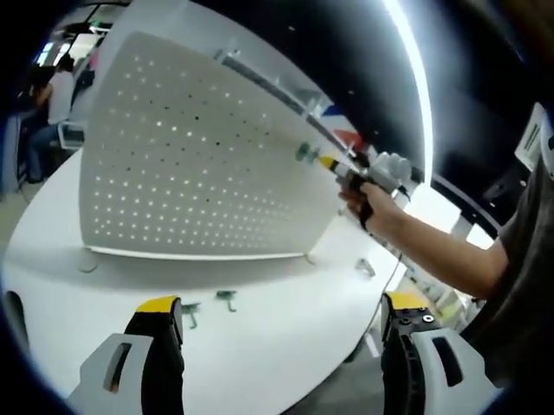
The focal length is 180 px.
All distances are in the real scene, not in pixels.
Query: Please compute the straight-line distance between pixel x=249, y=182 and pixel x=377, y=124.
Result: Roughly 4258 mm.
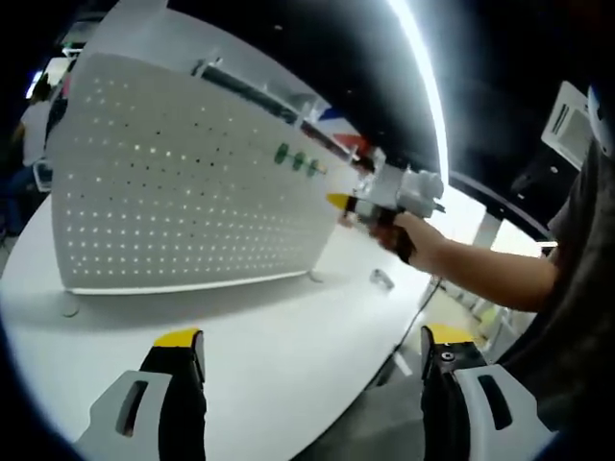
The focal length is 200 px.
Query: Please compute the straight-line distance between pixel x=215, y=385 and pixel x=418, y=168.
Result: Roughly 5958 mm.
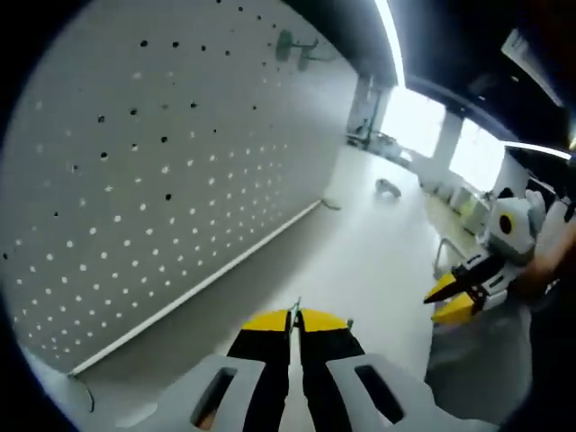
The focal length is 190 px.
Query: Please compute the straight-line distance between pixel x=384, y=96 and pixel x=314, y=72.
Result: Roughly 5555 mm.
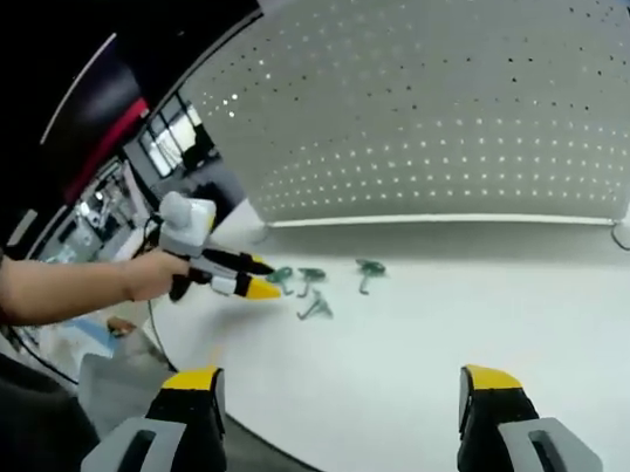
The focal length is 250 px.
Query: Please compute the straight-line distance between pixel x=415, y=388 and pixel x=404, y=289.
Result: Roughly 124 mm.
